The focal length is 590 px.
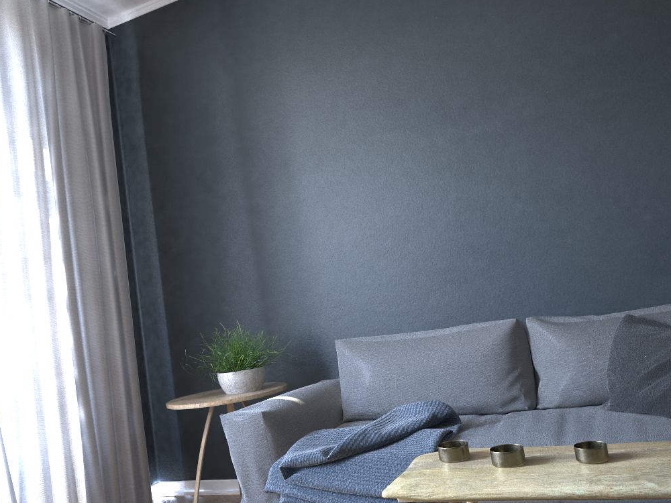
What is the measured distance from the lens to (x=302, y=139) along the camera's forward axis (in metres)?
3.27

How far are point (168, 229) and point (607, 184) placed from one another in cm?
242

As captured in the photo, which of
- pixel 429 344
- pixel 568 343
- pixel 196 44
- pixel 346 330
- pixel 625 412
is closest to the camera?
pixel 625 412

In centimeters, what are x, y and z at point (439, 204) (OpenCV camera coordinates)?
(52, -23, 296)

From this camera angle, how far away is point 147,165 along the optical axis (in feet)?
12.1

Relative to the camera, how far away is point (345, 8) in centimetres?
321

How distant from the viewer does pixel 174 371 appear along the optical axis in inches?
140

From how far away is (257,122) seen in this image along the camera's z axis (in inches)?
133

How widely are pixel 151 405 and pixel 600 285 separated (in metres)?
2.61

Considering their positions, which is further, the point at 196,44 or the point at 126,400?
the point at 196,44

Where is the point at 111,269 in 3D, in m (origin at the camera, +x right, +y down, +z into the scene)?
(-1.20, 0.10, 3.20)

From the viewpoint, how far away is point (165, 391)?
3569 millimetres

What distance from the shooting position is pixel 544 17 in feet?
9.18

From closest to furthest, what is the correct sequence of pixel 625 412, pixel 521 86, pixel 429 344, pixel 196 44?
pixel 625 412, pixel 429 344, pixel 521 86, pixel 196 44

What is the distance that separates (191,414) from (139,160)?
1.59 meters

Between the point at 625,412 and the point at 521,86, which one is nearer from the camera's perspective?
the point at 625,412

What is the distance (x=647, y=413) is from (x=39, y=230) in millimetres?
2737

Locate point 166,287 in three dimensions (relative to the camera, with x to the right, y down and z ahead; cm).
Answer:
(-102, 22, 360)

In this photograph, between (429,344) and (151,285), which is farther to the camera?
(151,285)

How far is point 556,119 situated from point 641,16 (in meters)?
0.55

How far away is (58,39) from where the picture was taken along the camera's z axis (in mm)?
3222

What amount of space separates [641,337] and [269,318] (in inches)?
74.3

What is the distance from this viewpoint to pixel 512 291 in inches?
110
